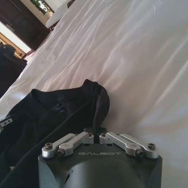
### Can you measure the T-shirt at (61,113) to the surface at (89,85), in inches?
3.5in.

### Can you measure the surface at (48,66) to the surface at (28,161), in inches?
17.5in.

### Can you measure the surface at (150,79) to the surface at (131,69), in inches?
1.8in.

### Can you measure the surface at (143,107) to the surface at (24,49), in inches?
206.3in.

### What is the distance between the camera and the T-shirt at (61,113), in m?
0.314m.

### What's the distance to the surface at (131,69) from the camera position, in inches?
10.4in.

